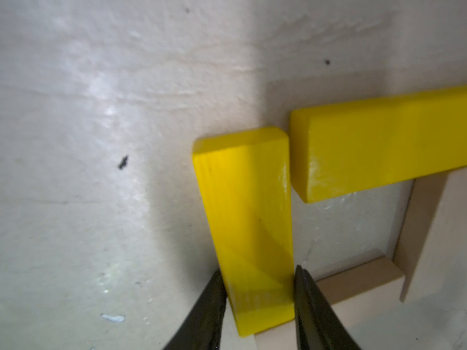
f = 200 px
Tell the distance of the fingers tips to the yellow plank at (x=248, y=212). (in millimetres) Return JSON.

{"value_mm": 47}

